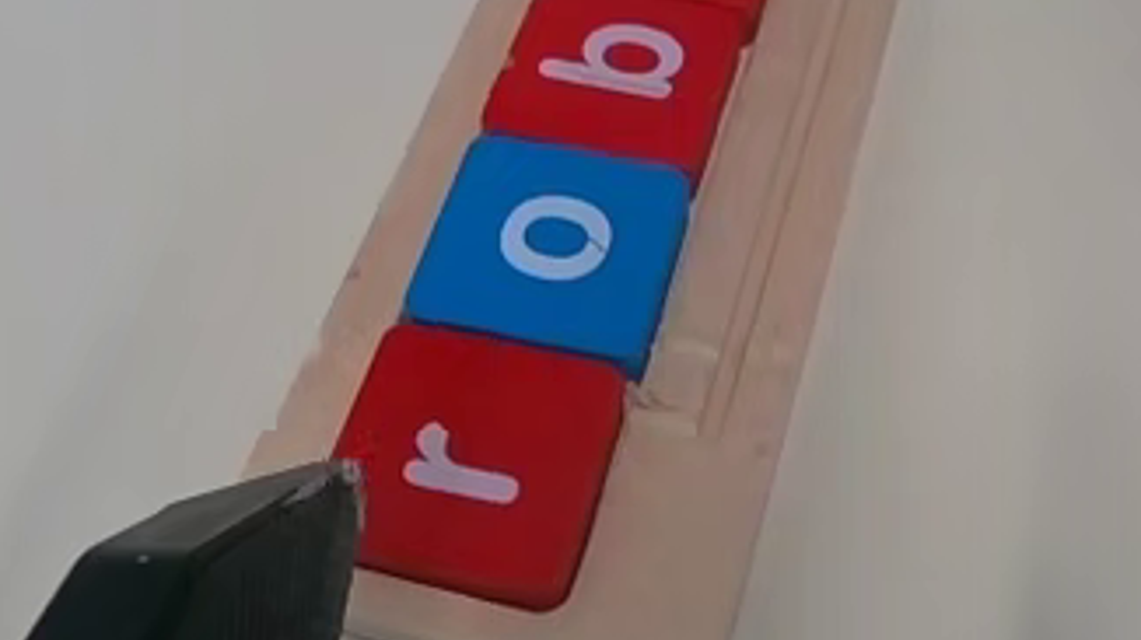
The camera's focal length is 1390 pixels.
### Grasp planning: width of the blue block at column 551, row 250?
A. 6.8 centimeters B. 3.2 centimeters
B

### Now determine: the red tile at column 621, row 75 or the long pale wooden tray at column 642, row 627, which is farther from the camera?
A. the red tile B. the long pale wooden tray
A

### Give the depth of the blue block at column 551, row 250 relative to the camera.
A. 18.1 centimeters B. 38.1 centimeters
A

